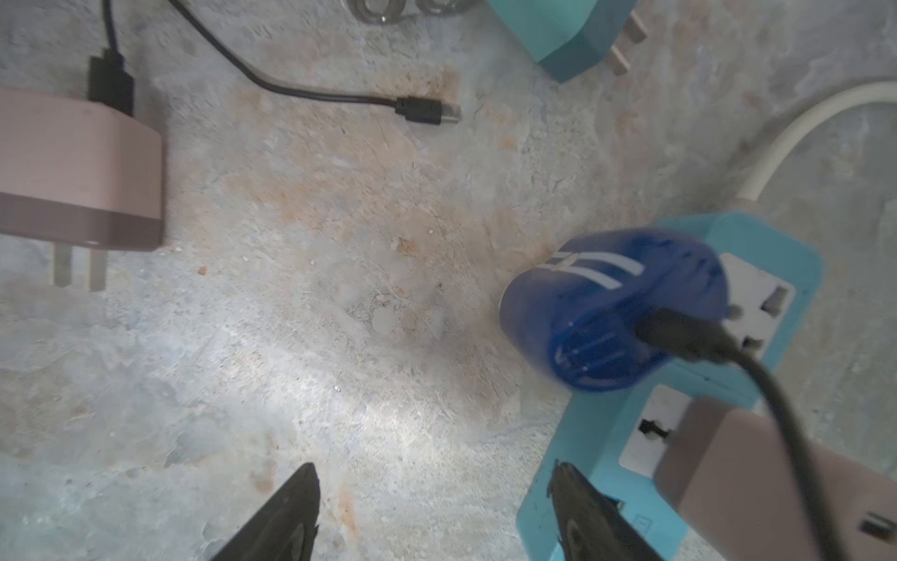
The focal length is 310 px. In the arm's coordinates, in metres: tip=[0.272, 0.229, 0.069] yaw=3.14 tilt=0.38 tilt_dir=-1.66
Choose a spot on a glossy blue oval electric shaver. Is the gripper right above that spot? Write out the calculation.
Glossy blue oval electric shaver: at (596, 311)
Spot straight below the gripper: (432, 403)
Offset right in the image ≈ 0.040 m
Offset up in the image ≈ 0.048 m
Image right, in the arm's axes = (cos(yaw), sin(yaw)) = (cos(3.14), sin(3.14)) = (-1.000, 0.002)
Image up, in the arm's axes = (-sin(yaw), cos(yaw)) = (-0.002, -1.000)
Move = offset right · image right + offset up · image up = 0.040 · (-1.000, 0.002) + 0.048 · (-0.002, -1.000) = (-0.040, -0.048) m
New position = tip + move = (0.272, 0.229) + (-0.040, -0.048) = (0.232, 0.181) m
Length of the move = √((-0.040)² + (-0.048)²) = 0.062 m
Lined up (within 0.02 m)? 0.062 ≥ 0.02, so no
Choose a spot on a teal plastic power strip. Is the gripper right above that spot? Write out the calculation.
Teal plastic power strip: at (592, 427)
Spot straight below the gripper: (432, 403)
Offset right in the image ≈ 0.066 m
Offset up in the image ≈ -0.002 m
Image right, in the arm's axes = (cos(yaw), sin(yaw)) = (cos(3.14), sin(3.14)) = (-1.000, 0.002)
Image up, in the arm's axes = (-sin(yaw), cos(yaw)) = (-0.002, -1.000)
Move = offset right · image right + offset up · image up = 0.066 · (-1.000, 0.002) + (-0.002) · (-0.002, -1.000) = (-0.066, 0.002) m
New position = tip + move = (0.272, 0.229) + (-0.066, 0.002) = (0.206, 0.231) m
Length of the move = √((-0.066)² + 0.002²) = 0.066 m
Lined up (within 0.02 m)? 0.066 ≥ 0.02, so no
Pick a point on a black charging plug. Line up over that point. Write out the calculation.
Black charging plug: at (679, 334)
Spot straight below the gripper: (432, 403)
Offset right in the image ≈ 0.054 m
Offset up in the image ≈ 0.045 m
Image right, in the arm's axes = (cos(yaw), sin(yaw)) = (cos(3.14), sin(3.14)) = (-1.000, 0.002)
Image up, in the arm's axes = (-sin(yaw), cos(yaw)) = (-0.002, -1.000)
Move = offset right · image right + offset up · image up = 0.054 · (-1.000, 0.002) + 0.045 · (-0.002, -1.000) = (-0.054, -0.045) m
New position = tip + move = (0.272, 0.229) + (-0.054, -0.045) = (0.218, 0.184) m
Length of the move = √((-0.054)² + (-0.045)²) = 0.070 m
Already lined up (within 0.02 m)? 0.070 ≥ 0.02, so no
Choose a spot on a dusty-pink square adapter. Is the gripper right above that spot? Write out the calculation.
Dusty-pink square adapter: at (738, 485)
Spot straight below the gripper: (432, 403)
Offset right in the image ≈ 0.093 m
Offset up in the image ≈ -0.002 m
Image right, in the arm's axes = (cos(yaw), sin(yaw)) = (cos(3.14), sin(3.14)) = (-1.000, 0.002)
Image up, in the arm's axes = (-sin(yaw), cos(yaw)) = (-0.002, -1.000)
Move = offset right · image right + offset up · image up = 0.093 · (-1.000, 0.002) + (-0.002) · (-0.002, -1.000) = (-0.093, 0.002) m
New position = tip + move = (0.272, 0.229) + (-0.093, 0.002) = (0.179, 0.231) m
Length of the move = √((-0.093)² + 0.002²) = 0.093 m
Lined up (within 0.02 m)? 0.093 ≥ 0.02, so no
